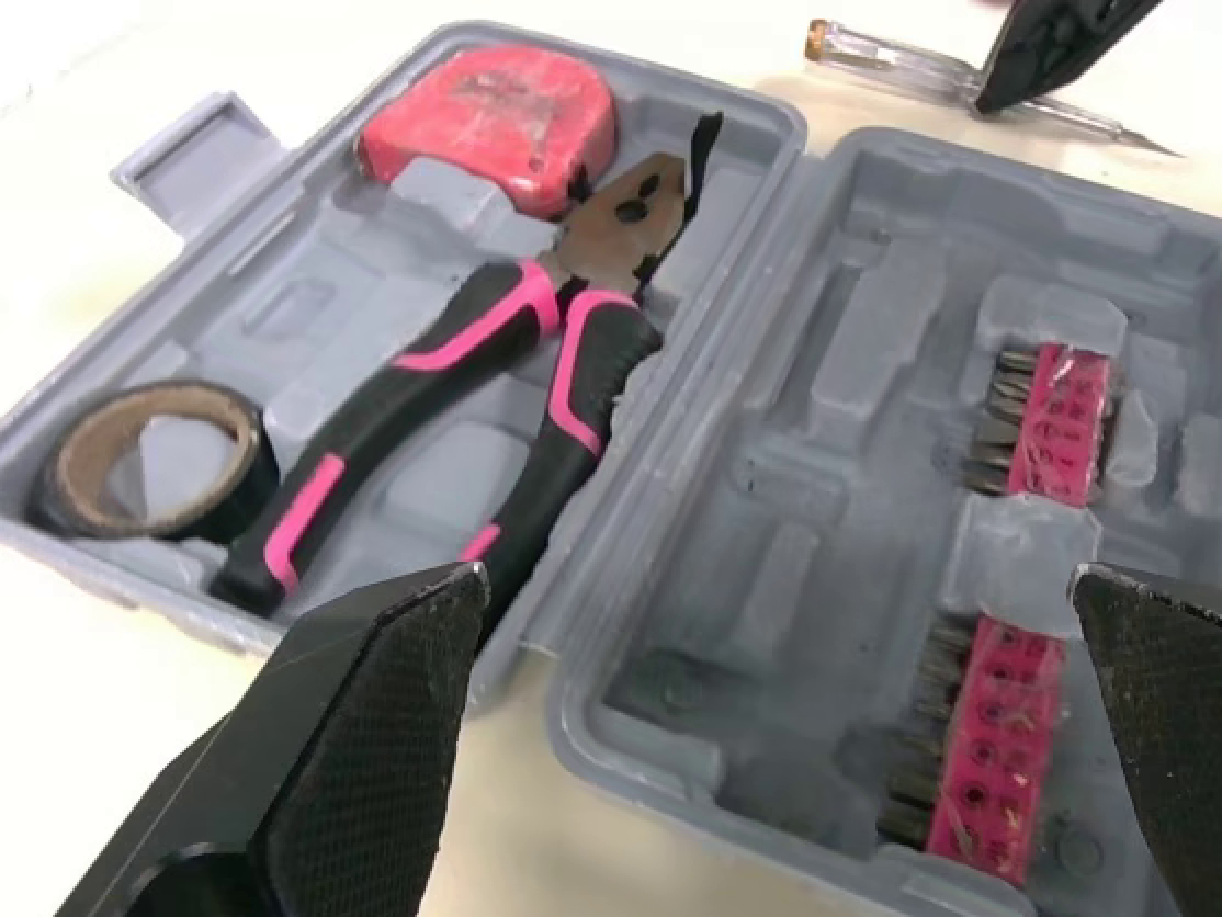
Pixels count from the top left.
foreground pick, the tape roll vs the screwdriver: The tape roll
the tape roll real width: 4.5 centimetres
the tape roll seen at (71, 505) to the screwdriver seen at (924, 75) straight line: 27.4 centimetres
